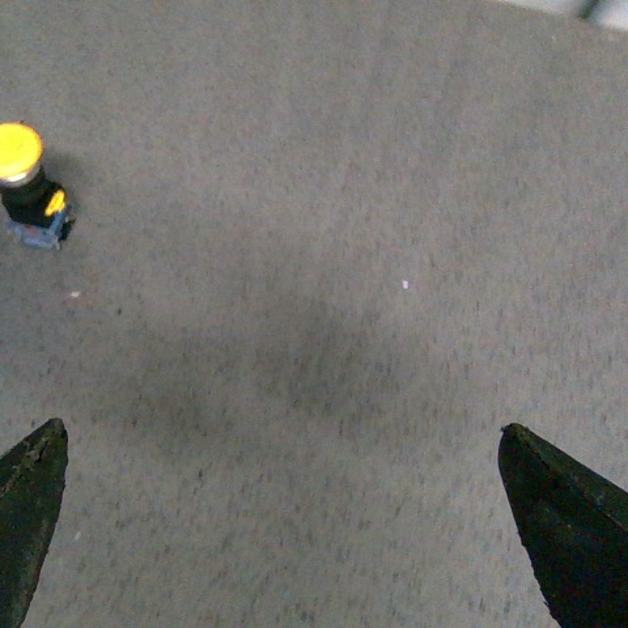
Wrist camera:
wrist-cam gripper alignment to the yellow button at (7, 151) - 13.4 cm to the left; 1.0 cm up
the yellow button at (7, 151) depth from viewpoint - 27.6 cm
